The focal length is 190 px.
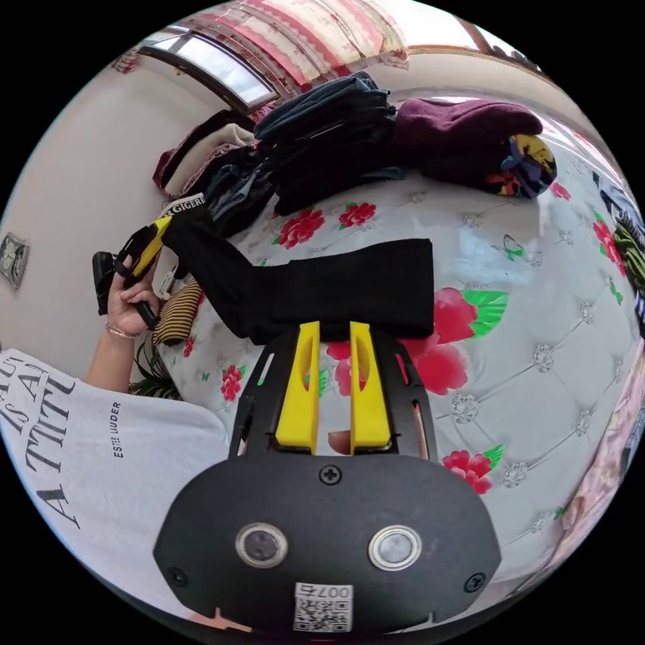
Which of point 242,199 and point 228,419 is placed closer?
point 228,419

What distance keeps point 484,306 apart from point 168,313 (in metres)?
1.049

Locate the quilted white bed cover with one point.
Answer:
[537, 350]

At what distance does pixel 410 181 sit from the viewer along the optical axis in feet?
1.096

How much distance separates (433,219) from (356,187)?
25.4 cm

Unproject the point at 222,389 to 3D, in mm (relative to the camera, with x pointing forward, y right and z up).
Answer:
(422, -252, -158)

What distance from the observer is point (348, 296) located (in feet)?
0.999

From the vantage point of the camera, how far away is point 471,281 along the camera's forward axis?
0.214m

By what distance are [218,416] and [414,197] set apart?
2.234ft

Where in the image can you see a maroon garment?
[463, 134]

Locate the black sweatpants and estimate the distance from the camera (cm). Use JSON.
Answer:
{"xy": [336, 285], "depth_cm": 32.5}

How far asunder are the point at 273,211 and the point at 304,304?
511 mm

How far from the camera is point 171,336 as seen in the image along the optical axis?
24.93 inches

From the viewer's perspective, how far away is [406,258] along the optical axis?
10.62 inches

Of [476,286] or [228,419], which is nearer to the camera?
[476,286]

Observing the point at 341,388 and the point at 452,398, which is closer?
the point at 452,398

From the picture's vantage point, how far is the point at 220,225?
2.212 ft

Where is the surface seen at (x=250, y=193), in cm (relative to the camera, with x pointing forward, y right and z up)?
(56.1, -26.5, 49.0)

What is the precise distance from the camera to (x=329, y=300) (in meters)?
0.322

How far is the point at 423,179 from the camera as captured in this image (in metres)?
0.316
